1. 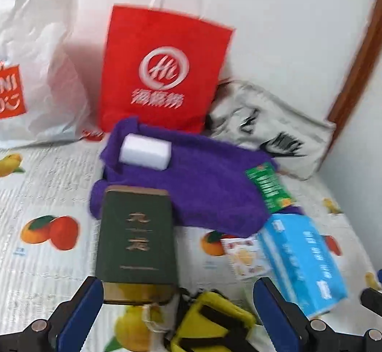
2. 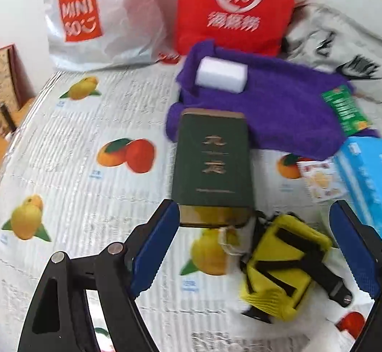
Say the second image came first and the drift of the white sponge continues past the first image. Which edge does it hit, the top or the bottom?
the bottom
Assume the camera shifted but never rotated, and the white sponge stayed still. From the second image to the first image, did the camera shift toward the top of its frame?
yes
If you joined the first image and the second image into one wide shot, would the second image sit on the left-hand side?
yes
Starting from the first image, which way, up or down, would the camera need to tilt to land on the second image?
down
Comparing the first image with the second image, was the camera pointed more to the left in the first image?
no
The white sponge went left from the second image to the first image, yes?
yes
